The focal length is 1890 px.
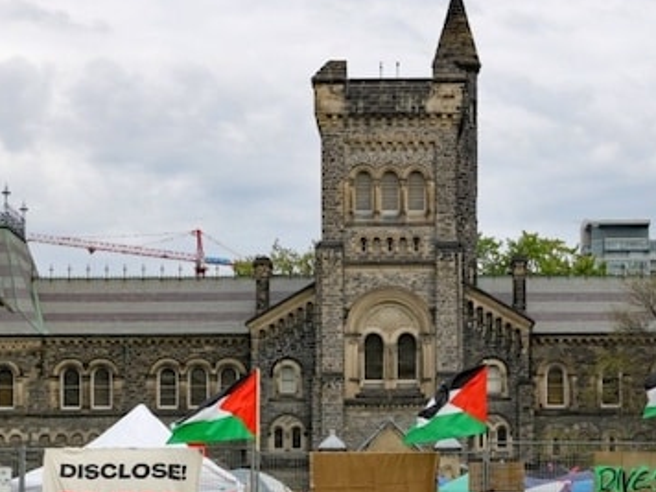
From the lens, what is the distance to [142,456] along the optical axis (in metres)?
25.7

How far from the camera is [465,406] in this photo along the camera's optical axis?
31.8 metres

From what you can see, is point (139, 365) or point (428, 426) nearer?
point (428, 426)

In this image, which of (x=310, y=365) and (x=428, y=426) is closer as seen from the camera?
(x=428, y=426)

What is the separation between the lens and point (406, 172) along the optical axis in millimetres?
71955

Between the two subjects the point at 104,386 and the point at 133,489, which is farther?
the point at 104,386

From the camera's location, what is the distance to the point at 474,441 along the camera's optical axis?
70572mm

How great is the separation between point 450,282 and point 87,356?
16781 millimetres

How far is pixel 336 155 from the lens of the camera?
235ft

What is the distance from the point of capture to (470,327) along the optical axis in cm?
7354

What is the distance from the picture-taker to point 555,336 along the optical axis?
77.1 m

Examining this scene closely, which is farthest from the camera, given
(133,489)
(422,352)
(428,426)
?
(422,352)

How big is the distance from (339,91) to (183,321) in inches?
546

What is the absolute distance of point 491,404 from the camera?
242 ft

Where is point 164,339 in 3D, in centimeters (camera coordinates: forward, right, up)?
(7901, -679, -391)

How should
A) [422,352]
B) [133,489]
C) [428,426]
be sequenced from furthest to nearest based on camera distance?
[422,352]
[428,426]
[133,489]

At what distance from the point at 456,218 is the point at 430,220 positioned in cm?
122

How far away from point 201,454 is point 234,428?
1657 mm

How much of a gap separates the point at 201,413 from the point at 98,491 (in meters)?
2.80

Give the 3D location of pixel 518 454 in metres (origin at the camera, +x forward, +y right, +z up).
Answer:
(50.04, 5.07, -5.54)

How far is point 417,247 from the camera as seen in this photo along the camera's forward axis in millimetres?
72063

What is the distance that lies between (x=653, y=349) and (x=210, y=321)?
18881 millimetres

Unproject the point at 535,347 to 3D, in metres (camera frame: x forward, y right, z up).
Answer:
(77.09, 8.48, -4.14)
